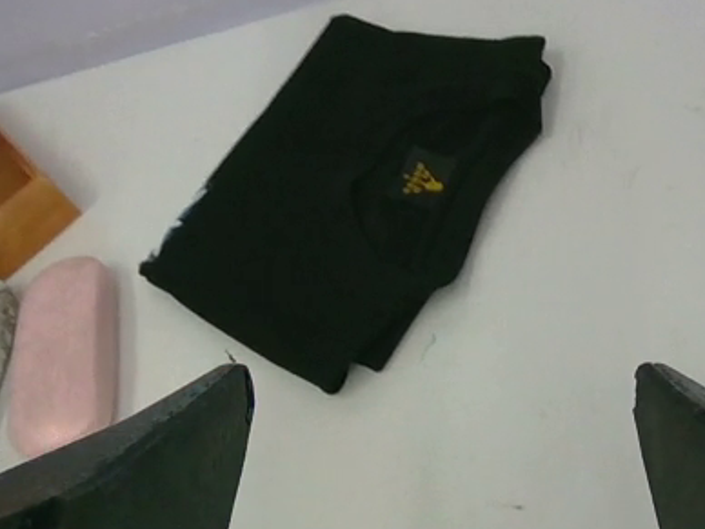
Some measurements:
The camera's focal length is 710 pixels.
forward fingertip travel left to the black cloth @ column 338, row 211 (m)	0.259
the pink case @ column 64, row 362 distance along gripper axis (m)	0.170
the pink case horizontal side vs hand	left
